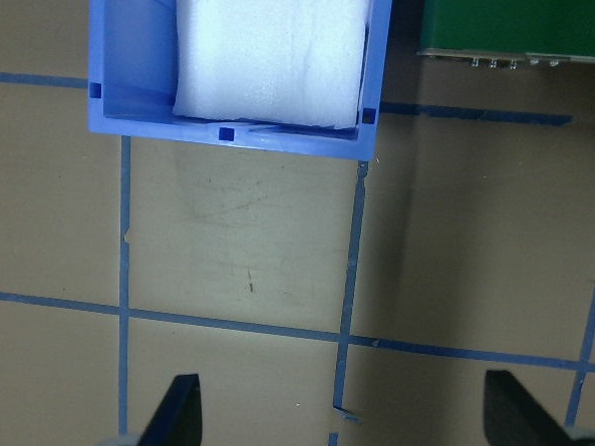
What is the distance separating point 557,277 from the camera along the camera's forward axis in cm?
44.6

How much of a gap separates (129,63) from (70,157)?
0.168 m

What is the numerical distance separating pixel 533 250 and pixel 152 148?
385mm

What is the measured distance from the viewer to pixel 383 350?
481 millimetres

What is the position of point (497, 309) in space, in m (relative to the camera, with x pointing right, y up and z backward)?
(0.198, -0.086, -0.459)

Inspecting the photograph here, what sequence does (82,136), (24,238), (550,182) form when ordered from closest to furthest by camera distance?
(550,182) → (82,136) → (24,238)

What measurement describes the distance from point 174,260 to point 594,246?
414mm

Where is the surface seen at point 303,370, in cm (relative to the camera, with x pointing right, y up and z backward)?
(0.6, -15.7, -49.6)

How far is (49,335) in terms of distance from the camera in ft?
1.711

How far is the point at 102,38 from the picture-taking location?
0.318 m

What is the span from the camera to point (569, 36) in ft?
1.125

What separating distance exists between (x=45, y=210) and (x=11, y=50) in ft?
0.533

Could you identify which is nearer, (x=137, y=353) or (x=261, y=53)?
(x=261, y=53)

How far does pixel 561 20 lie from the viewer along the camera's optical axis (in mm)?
342

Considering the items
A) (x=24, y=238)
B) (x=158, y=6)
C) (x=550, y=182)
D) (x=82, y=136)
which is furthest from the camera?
(x=24, y=238)

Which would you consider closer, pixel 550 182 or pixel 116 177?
pixel 550 182

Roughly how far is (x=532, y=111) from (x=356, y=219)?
0.616ft

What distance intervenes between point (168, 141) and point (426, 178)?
0.255 m

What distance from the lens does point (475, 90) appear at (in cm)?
41.8

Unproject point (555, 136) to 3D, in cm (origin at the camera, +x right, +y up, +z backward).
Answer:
(23.6, 7.9, -41.9)

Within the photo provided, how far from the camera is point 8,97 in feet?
1.540

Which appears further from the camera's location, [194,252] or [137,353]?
[137,353]

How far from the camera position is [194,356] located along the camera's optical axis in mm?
507
